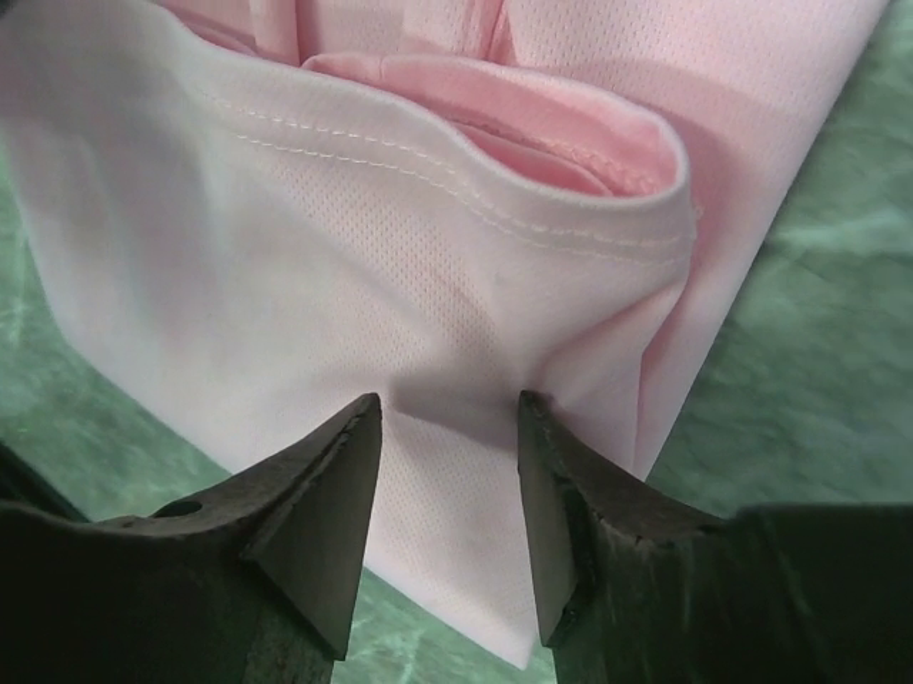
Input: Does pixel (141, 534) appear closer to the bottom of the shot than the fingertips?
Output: Yes
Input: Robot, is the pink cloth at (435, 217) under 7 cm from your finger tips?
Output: Yes
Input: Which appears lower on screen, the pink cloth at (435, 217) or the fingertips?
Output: The fingertips
